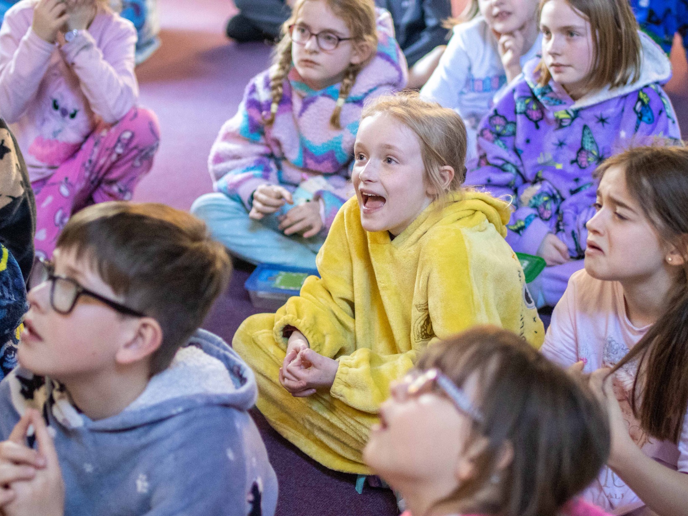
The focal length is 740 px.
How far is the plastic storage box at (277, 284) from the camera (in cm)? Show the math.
Edges: (255, 268), (318, 275)
Actual size ≈ 18.5 cm
Apparent size = sqrt((318 - 255)^2 + (275 - 268)^2) = 63 px
Depth = focal length * actual size / apparent size = 740 * 18.5 / 63 = 217.3 cm
